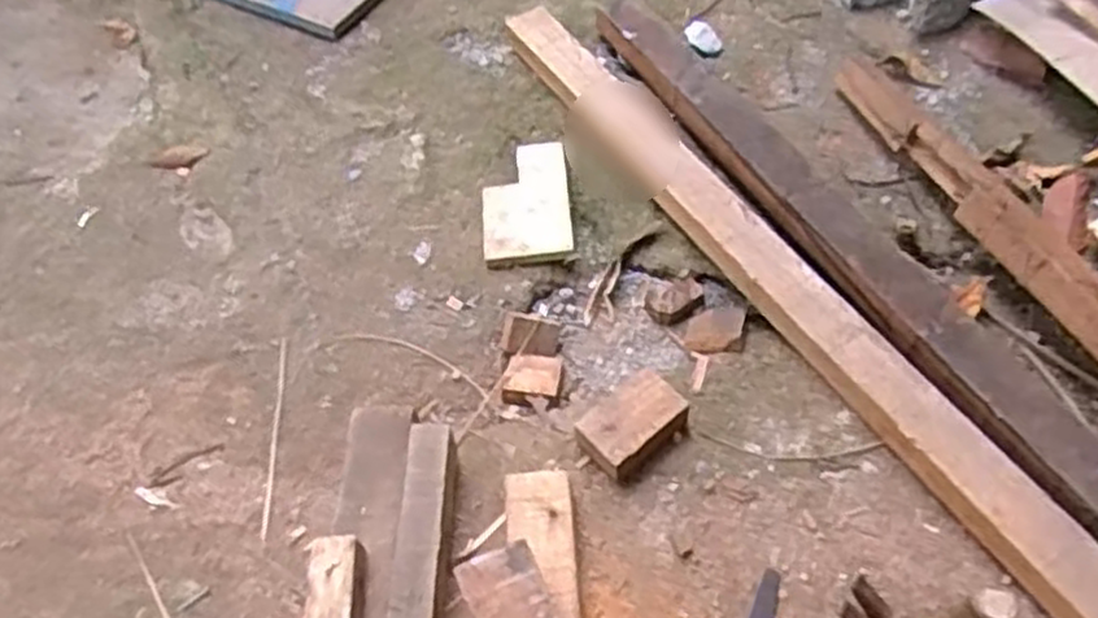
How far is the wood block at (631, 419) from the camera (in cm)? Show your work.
Edges: (591, 459), (676, 389)
True size: about 10.5 cm
Apparent size = sqrt((676 - 591)^2 + (459 - 389)^2) = 110 px
Focal length: about 930 px
Distance = focal length * true size / apparent size = 930 * 10.5 / 110 = 88.8 cm
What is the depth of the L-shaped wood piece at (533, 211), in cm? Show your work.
Edges: (527, 144), (527, 263)
True size: about 13.9 cm
Apparent size = 263 - 144 = 119 px
Distance = focal length * true size / apparent size = 930 * 13.9 / 119 = 108.6 cm
